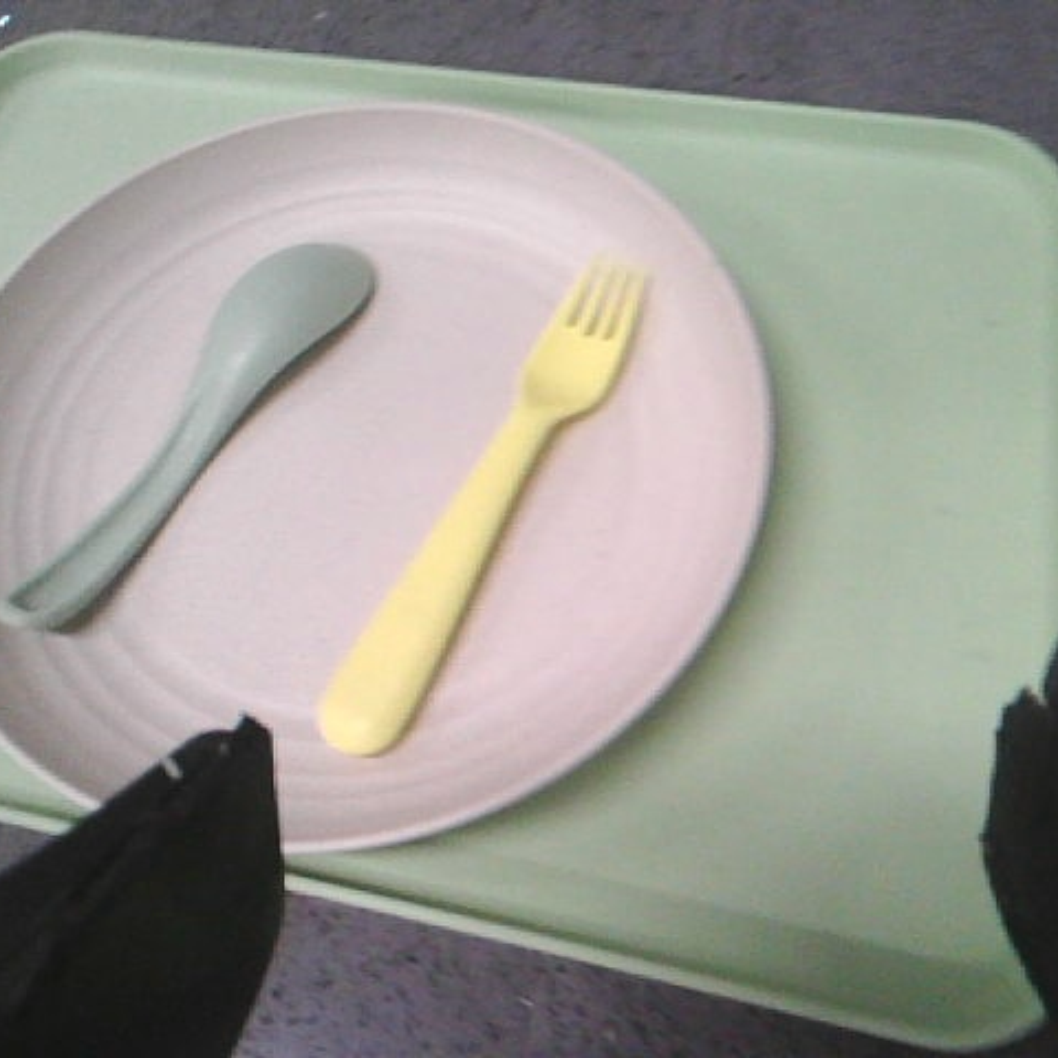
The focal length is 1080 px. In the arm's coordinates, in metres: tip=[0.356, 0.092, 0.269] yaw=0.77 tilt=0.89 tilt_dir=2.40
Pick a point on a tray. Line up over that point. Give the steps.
Tray: pixel (768, 847)
Where the gripper would land: (680, 977)
Error right in the image ≈ 0.022 m
Error up in the image ≈ 0.027 m
Image right, in the arm's axes = (cos(yaw), sin(yaw)) = (cos(0.77), sin(0.77)) = (0.718, 0.696)
Image up, in the arm's axes = (-sin(yaw), cos(yaw)) = (-0.696, 0.718)
Move = error right * image right + error up * image up = 0.022 * (0.718, 0.696) + 0.027 * (-0.696, 0.718) = (-0.003, 0.035) m
Target = tip + move = (0.356, 0.092) + (-0.003, 0.035) = (0.353, 0.127) m
Length of the move = sqrt((-0.003)^2 + 0.035^2) = 0.035 m
Lined up already (within 0.02 m)? 0.035 >= 0.02, so no
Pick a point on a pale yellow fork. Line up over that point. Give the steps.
Pale yellow fork: pixel (380, 684)
Where the gripper would land: (680, 977)
Error right in the image ≈ -0.070 m
Error up in the image ≈ 0.067 m
Image right, in the arm's axes = (cos(yaw), sin(yaw)) = (cos(0.77), sin(0.77)) = (0.718, 0.696)
Image up, in the arm's axes = (-sin(yaw), cos(yaw)) = (-0.696, 0.718)
Move = error right * image right + error up * image up = -0.070 * (0.718, 0.696) + 0.067 * (-0.696, 0.718) = (-0.097, -0.001) m
Target = tip + move = (0.356, 0.092) + (-0.097, -0.001) = (0.259, 0.091) m
Length of the move = sqrt((-0.097)^2 + (-0.001)^2) = 0.097 m
Lined up already (within 0.02 m)? 0.097 >= 0.02, so no
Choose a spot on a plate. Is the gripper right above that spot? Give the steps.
Plate: pixel (479, 210)
Where the gripper would land: (680, 977)
Error right in the image ≈ -0.051 m
Error up in the image ≈ 0.222 m
Image right, in the arm's axes = (cos(yaw), sin(yaw)) = (cos(0.77), sin(0.77)) = (0.718, 0.696)
Image up, in the arm's axes = (-sin(yaw), cos(yaw)) = (-0.696, 0.718)
Move = error right * image right + error up * image up = -0.051 * (0.718, 0.696) + 0.222 * (-0.696, 0.718) = (-0.191, 0.124) m
Target = tip + move = (0.356, 0.092) + (-0.191, 0.124) = (0.165, 0.216) m
Length of the move = sqrt((-0.191)^2 + 0.124^2) = 0.228 m
Lined up (within 0.02 m)? 0.228 >= 0.02, so no
